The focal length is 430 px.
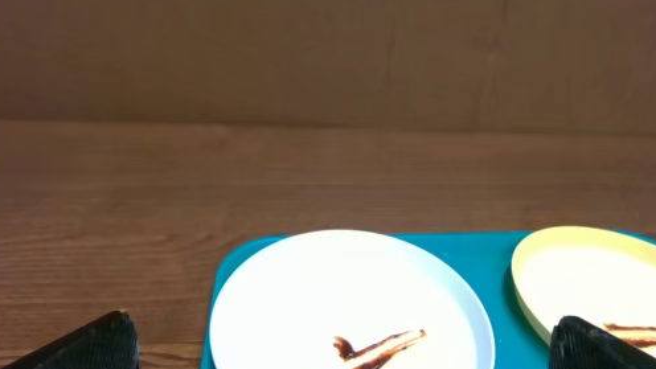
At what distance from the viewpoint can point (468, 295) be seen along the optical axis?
1.022 feet

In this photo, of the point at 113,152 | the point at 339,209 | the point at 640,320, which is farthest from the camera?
the point at 113,152

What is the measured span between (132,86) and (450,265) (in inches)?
18.10

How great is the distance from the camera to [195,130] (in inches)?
23.03

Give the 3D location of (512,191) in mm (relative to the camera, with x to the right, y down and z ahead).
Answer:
(218, 8, 499)

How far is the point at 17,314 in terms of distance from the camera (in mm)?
303

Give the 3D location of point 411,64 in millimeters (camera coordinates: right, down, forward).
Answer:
(115, -165, 584)

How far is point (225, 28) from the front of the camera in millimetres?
540

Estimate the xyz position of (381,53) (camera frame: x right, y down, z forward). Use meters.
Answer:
(0.072, -0.175, 0.572)

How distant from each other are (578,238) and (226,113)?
45.3cm

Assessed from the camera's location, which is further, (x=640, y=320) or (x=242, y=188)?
(x=242, y=188)

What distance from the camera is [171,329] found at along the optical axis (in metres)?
0.300

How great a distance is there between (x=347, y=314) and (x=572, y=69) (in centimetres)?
52.1

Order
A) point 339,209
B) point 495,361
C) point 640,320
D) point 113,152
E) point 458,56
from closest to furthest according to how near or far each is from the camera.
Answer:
point 495,361
point 640,320
point 339,209
point 113,152
point 458,56

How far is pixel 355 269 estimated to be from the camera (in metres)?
0.346

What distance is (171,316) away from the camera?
12.16 inches

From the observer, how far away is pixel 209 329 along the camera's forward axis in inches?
10.79

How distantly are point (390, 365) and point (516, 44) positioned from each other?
48.7cm

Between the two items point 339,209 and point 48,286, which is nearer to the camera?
point 48,286

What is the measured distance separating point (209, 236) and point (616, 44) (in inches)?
24.02

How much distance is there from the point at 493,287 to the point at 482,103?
354 mm

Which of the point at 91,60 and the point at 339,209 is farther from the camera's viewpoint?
the point at 91,60

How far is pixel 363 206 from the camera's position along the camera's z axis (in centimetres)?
44.8
